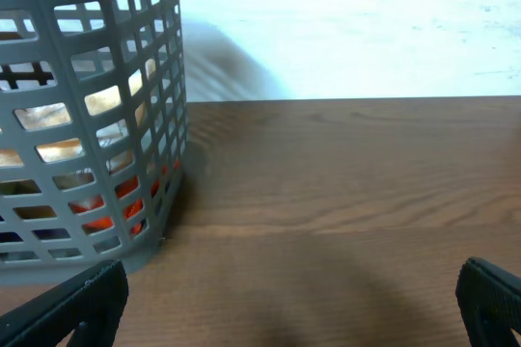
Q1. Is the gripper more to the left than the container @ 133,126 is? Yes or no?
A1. No.

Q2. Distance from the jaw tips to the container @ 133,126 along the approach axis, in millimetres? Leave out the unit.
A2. 135

